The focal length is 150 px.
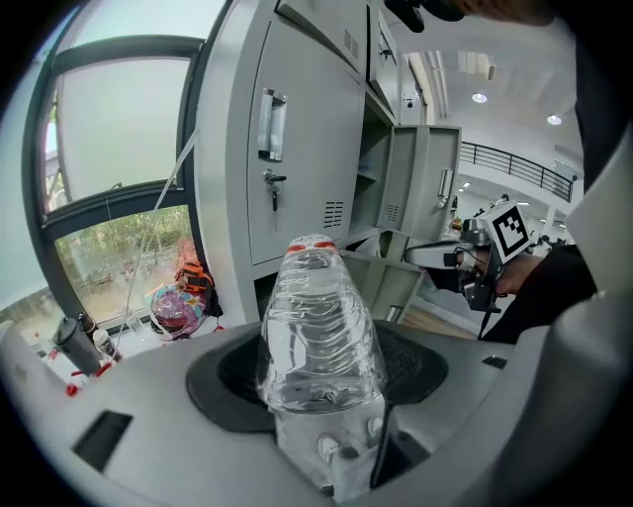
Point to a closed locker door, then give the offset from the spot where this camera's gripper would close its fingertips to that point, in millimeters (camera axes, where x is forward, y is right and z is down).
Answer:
(298, 158), offset (120, -39, -210)

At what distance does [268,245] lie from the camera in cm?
25.0

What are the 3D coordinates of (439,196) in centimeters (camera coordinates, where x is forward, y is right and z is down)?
(41.5, 42.6, -18.8)

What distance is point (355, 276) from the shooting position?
0.442 m

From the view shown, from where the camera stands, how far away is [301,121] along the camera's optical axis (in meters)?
0.203

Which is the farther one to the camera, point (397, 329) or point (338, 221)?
point (338, 221)

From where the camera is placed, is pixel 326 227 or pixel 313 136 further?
pixel 326 227

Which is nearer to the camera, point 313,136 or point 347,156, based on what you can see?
point 313,136

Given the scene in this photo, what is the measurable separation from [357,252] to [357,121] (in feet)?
1.178

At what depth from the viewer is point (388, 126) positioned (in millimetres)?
453

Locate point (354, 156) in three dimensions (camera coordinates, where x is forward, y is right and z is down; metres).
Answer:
(0.335, 0.096, -0.237)

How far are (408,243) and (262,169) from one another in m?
0.878

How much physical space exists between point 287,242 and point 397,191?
0.497 metres

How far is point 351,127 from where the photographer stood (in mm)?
289

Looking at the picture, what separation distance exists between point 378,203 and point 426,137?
0.320 metres

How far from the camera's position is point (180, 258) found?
26.62 inches

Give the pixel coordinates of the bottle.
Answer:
(318, 332)

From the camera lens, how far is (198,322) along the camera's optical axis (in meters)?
0.616

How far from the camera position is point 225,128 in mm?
139
